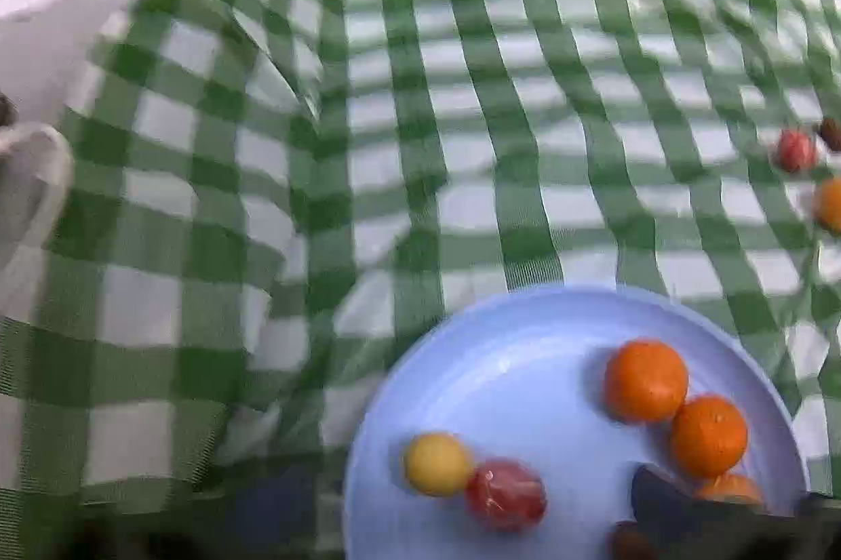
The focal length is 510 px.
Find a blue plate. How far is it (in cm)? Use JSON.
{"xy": [510, 377], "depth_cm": 22.7}
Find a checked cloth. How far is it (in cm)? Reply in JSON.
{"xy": [370, 114], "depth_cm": 31.9}
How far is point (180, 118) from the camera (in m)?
0.21
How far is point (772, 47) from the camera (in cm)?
32.2
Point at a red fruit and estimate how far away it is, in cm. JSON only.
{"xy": [506, 493], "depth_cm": 18.5}
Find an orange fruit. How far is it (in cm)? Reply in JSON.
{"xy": [646, 371], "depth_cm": 20.5}
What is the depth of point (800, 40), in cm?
33.7
